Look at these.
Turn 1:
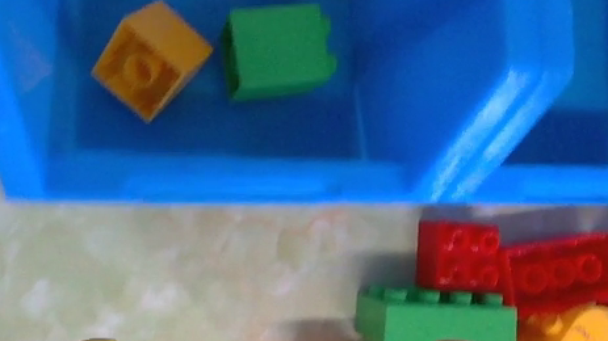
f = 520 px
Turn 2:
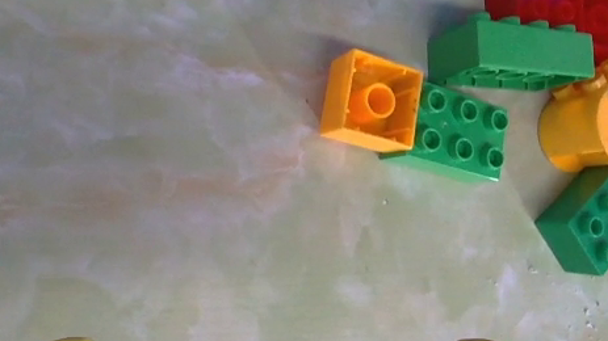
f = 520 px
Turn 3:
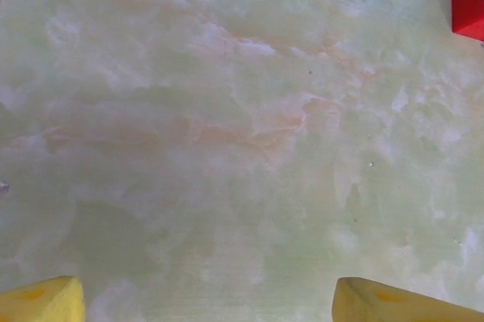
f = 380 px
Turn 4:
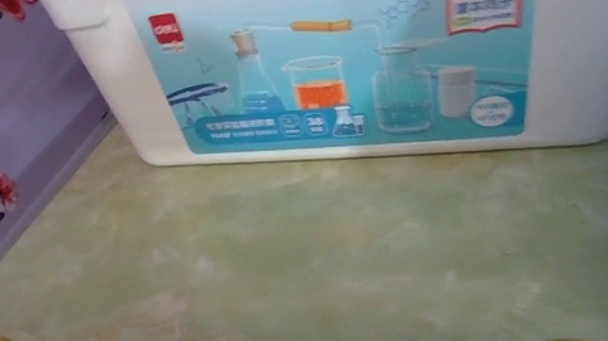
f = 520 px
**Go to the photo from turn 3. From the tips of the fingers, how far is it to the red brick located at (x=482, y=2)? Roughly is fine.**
21 centimetres

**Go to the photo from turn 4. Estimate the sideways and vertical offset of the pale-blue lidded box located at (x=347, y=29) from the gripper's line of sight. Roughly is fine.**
3 centimetres right and 1 centimetre up

